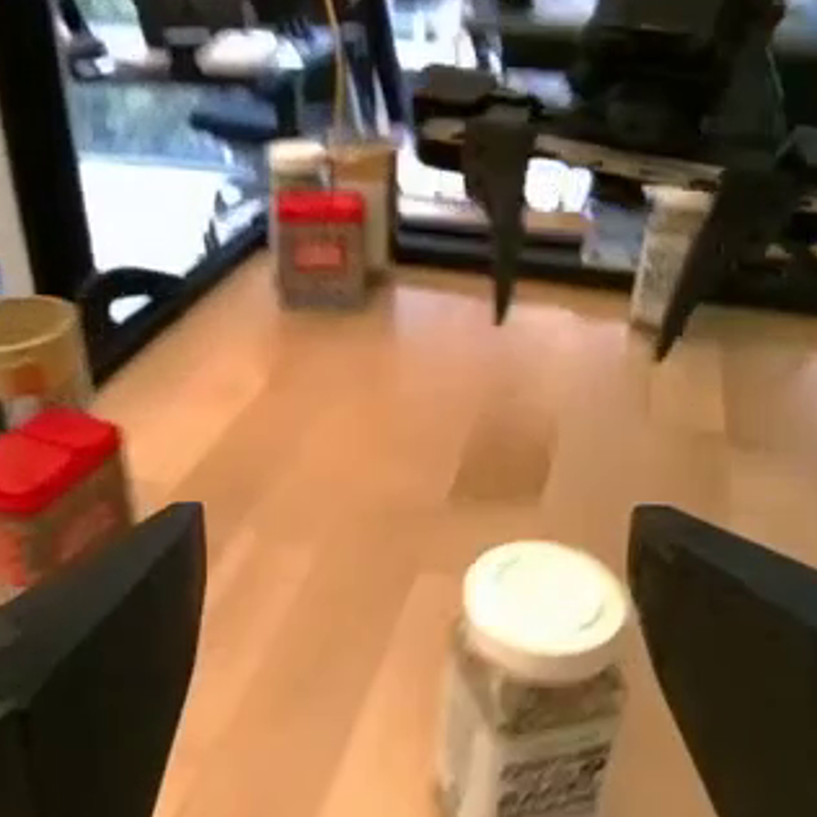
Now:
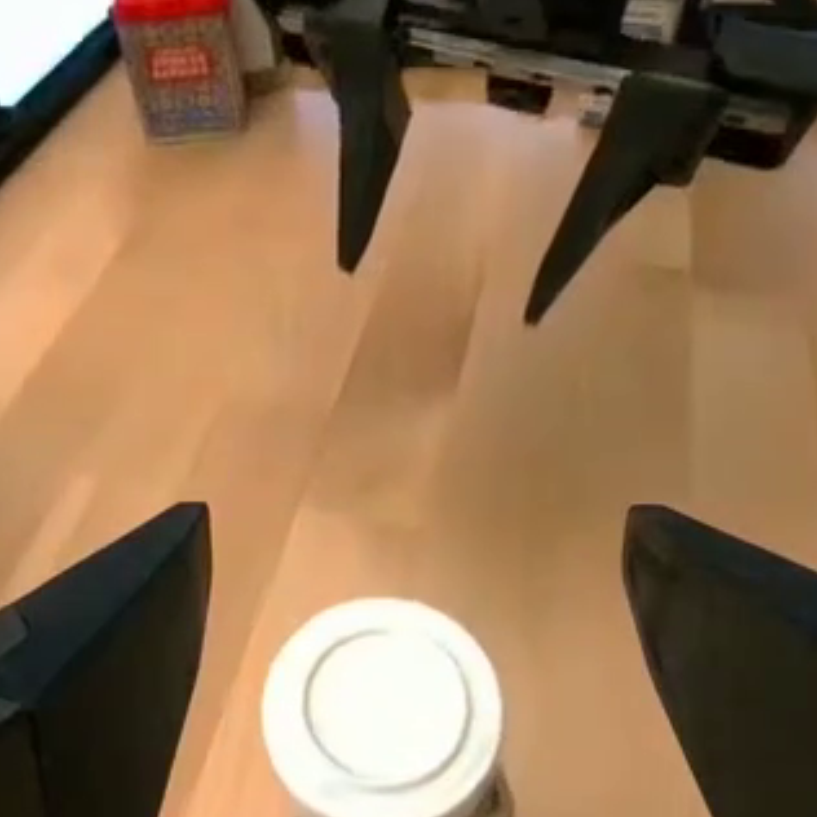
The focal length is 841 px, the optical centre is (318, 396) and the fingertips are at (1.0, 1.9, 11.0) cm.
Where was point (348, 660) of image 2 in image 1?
[522, 567]
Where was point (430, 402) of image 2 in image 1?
[520, 507]
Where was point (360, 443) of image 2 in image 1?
[463, 529]
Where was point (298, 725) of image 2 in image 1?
[491, 597]
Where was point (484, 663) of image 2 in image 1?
[612, 583]
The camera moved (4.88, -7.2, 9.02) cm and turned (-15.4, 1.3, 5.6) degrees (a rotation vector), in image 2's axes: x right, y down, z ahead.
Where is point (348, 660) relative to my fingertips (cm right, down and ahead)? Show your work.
In image 1: (522, 567)
Lens distortion: small
With the camera's turn undone = (522, 567) rotated by (15.4, -1.3, -5.6) degrees = (503, 319)
Disparity in y = 319 - 660 = -341 px
Pixels from centre = 319 - 396 = -77 px
Depth = (focal length · move down - pixels from centre · move ahead) / disparity = (841 · (-7.2) - (-77) · 9.02) / (-341) = (-6055.2 - (-694.54)) / (-341) = -5360.66 / (-341) = 15.7 cm
Right of the camera = (x - centre x) · depth / focal length = (348 - 318) · 15.7 / 841 = 0.6 cm
Down from the camera = (y - centre y) · depth / focal length = (660 - 396) · 15.7 / 841 = 4.9 cm
Offset = (right, down, depth) - fingertips = (0.6, 4.9, 15.7) - (1.0, 1.9, 11.0) = (-0.4, 3.0, 4.7) cm
Would closing now pinch that exact spot? no
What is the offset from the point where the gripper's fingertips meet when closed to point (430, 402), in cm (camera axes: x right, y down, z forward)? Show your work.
In image 1: (520, 507)
Lens distortion: small
With the camera's turn undone = (520, 507) rotated by (15.4, -1.3, -5.6) degrees = (499, 261)
Disparity in y = 261 - 402 = -141 px
Pixels from centre = 261 - 396 = -135 px
Depth = (focal length · move down - pixels from centre · move ahead) / disparity = (841 · (-7.2) - (-135) · 9.02) / (-141) = (-6055.2 - (-1217.7)) / (-141) = -4837.5 / (-141) = 34.3 cm
Right of the camera = (x - centre x) · depth / focal length = (430 - 318) · 34.3 / 841 = 4.6 cm
Down from the camera = (y - centre y) · depth / focal length = (402 - 396) · 34.3 / 841 = 0.2 cm
Offset = (right, down, depth) - fingertips = (4.6, 0.2, 34.3) - (1.0, 1.9, 11.0) = (3.6, -1.7, 23.3) cm
Would closing now pinch that exact spot? no
